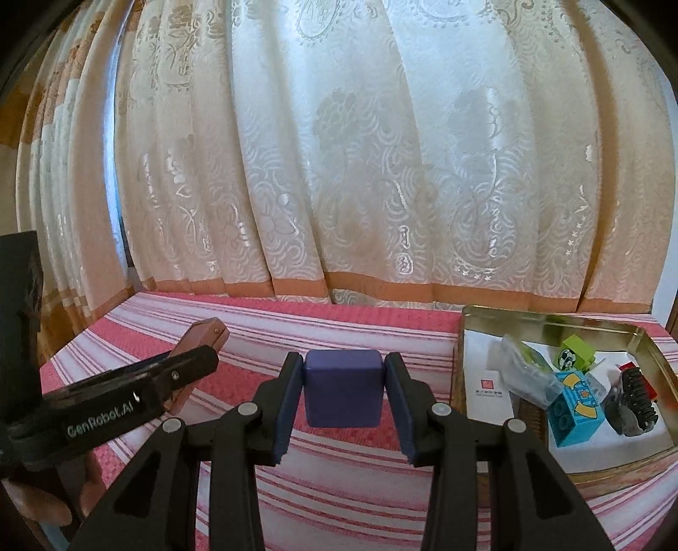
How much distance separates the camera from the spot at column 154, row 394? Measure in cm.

approximately 8 centimetres

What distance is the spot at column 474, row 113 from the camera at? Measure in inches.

approximately 9 inches

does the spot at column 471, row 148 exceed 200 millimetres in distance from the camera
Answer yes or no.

yes

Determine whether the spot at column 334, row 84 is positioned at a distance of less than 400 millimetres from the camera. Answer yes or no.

yes

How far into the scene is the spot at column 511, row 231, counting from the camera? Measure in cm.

approximately 28 centimetres

